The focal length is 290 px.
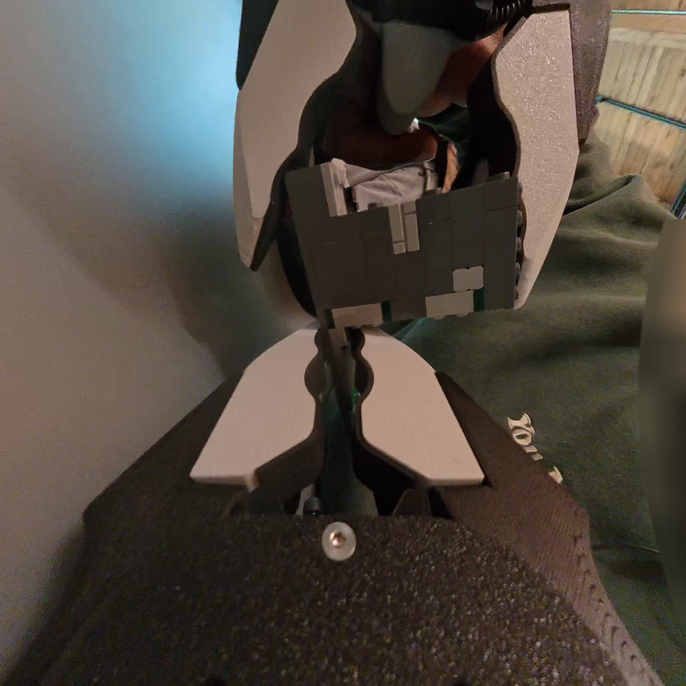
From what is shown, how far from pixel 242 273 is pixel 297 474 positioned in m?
0.147

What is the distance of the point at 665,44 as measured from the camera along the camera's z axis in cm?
222.6

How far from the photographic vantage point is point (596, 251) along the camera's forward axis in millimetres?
247

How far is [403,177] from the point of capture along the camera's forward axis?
1.254ft

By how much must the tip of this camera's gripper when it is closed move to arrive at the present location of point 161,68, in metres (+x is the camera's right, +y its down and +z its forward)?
(-0.095, -0.136, 0.009)

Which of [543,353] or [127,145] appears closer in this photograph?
[127,145]

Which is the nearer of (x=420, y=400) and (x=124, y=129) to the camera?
(x=420, y=400)

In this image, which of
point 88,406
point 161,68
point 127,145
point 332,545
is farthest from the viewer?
point 161,68

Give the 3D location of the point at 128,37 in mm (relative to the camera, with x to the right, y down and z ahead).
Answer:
(-100, -142, 134)

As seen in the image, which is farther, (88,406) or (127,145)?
(127,145)

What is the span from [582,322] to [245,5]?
0.276 m

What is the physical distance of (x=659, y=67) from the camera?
2.505m

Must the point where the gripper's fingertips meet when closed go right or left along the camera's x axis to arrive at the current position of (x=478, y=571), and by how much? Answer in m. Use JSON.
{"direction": "right", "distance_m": 0.023}

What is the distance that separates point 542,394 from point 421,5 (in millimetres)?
231

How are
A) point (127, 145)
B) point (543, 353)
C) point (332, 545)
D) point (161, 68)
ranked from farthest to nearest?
point (543, 353) → point (161, 68) → point (127, 145) → point (332, 545)

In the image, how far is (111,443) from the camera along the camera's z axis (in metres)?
0.086

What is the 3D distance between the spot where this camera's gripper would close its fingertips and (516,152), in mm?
93

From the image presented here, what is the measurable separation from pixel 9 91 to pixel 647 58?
4.537 meters

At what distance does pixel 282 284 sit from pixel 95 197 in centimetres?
14.7

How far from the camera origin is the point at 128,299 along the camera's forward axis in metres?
0.102

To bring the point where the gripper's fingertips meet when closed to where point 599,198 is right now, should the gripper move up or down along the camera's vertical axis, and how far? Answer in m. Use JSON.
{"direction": "up", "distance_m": 0.128}

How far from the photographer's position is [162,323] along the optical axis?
11.4 centimetres

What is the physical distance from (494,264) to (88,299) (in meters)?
0.130

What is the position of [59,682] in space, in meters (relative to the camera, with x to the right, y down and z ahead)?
(-0.035, 0.042, 0.036)

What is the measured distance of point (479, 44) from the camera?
114mm

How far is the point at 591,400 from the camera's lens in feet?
0.674

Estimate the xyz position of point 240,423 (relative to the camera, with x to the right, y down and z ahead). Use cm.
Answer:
(-2.7, 2.1, 7.5)
